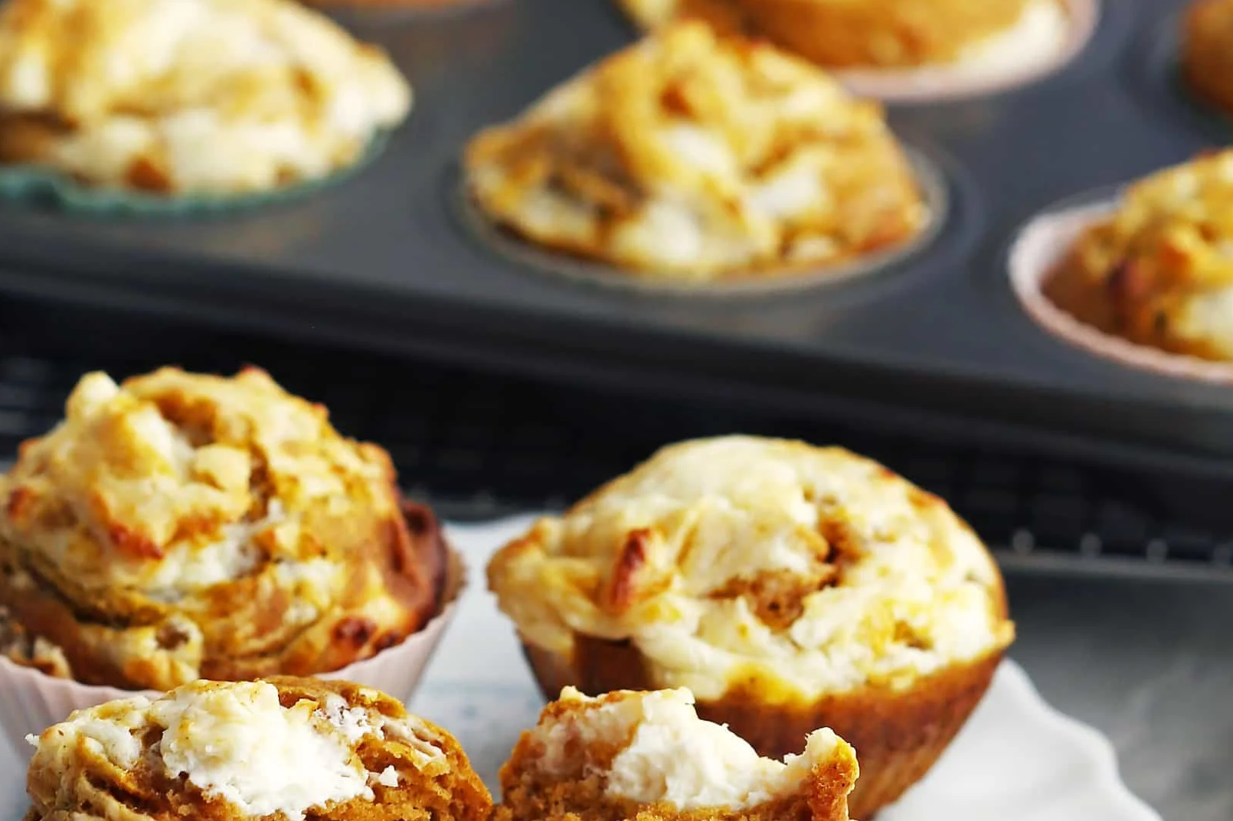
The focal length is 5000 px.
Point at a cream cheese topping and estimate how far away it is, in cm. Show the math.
Location: (246, 745)
Edge pixels: (47, 731), (440, 759)
Apparent size = √((440 − 47)² + (759 − 731)²) = 394 px
Real size ≈ 5.0 cm
Distance = focal length × real size / apparent size = 5000 × 5.0 / 394 = 63.5 cm
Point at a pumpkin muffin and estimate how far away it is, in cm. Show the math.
Location: (766, 598)
Edge pixels: (502, 546), (1004, 646)
Apparent size = √((1004 − 502)² + (646 − 546)²) = 512 px
Real size ≈ 6.9 cm
Distance = focal length × real size / apparent size = 5000 × 6.9 / 512 = 67.4 cm
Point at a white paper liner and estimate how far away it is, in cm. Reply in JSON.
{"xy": [64, 695], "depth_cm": 67.3}
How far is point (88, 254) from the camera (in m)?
0.802
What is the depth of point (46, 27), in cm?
83.6
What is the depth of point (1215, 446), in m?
0.748
